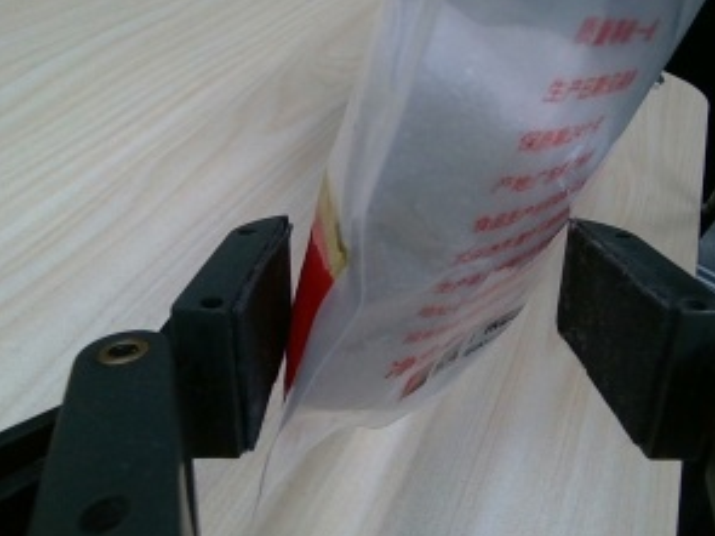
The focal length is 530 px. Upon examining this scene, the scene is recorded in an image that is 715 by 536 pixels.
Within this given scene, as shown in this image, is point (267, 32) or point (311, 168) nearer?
point (311, 168)

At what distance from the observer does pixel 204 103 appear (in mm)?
293

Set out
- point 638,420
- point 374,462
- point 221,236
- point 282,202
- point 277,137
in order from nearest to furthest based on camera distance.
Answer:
point 638,420
point 374,462
point 221,236
point 282,202
point 277,137

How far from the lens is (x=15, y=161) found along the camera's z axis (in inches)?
9.55

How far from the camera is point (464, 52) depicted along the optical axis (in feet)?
0.203

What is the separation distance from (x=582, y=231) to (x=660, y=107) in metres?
0.369

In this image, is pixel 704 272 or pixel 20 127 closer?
pixel 20 127

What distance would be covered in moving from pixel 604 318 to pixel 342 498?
4.72 inches

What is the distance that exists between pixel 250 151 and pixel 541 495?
0.682 feet

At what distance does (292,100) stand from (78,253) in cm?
14.9

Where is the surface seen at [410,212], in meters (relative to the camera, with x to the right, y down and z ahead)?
(0.009, -0.009, 0.089)

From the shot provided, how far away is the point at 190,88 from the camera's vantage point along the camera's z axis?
29.9 cm

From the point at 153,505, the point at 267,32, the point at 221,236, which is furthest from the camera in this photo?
the point at 267,32

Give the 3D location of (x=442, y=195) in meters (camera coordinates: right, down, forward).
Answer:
(0.014, -0.012, 0.086)

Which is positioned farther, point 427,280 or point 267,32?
point 267,32

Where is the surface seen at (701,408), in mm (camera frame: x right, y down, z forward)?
(53, 22, 78)

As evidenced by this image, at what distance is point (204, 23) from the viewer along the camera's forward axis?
0.343 metres

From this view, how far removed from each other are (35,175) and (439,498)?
0.217 metres

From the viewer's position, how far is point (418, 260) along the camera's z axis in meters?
0.096

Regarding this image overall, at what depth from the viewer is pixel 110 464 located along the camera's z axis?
5.6cm

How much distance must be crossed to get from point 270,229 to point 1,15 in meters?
0.304

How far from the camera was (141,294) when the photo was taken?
0.213m

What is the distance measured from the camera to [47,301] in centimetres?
20.4
